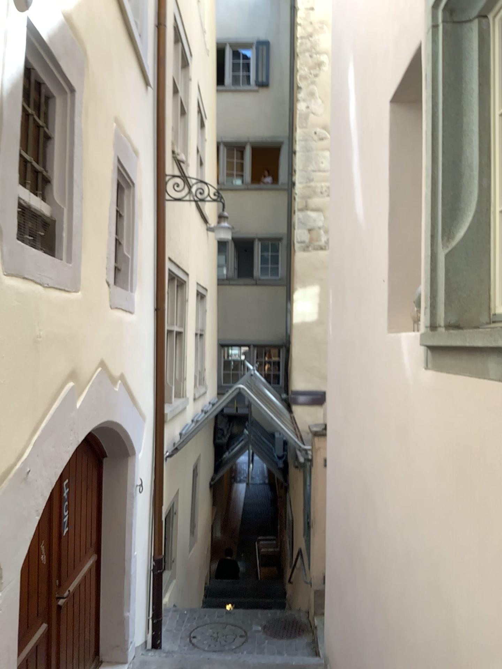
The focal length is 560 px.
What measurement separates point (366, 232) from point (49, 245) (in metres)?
1.73

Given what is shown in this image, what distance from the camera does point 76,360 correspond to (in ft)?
10.1

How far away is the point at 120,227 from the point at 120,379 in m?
1.10

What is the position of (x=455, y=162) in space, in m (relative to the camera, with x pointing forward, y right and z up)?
(2.14, 0.77, 0.65)

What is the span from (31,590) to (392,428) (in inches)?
90.8

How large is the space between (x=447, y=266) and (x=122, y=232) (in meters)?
2.68

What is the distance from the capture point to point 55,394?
2.74 m

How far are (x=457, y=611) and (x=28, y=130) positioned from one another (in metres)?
2.54

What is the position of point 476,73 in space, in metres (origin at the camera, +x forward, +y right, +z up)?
(2.13, 0.85, 0.98)

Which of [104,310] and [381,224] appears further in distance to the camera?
[104,310]

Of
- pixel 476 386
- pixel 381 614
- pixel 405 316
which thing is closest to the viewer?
pixel 476 386

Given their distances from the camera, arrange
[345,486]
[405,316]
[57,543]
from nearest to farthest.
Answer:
[405,316] → [57,543] → [345,486]

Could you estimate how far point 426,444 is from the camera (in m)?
2.15

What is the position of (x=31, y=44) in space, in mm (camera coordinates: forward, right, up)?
(2527, -992, 1296)

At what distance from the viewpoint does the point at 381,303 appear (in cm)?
300

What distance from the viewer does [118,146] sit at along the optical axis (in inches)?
155

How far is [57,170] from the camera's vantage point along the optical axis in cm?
289

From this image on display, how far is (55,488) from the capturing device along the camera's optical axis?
342 cm

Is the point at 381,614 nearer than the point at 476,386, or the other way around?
the point at 476,386

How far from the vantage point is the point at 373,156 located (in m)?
3.12

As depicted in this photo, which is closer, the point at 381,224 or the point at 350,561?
the point at 381,224

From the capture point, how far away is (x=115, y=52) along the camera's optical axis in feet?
12.6

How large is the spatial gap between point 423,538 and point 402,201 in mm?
1547
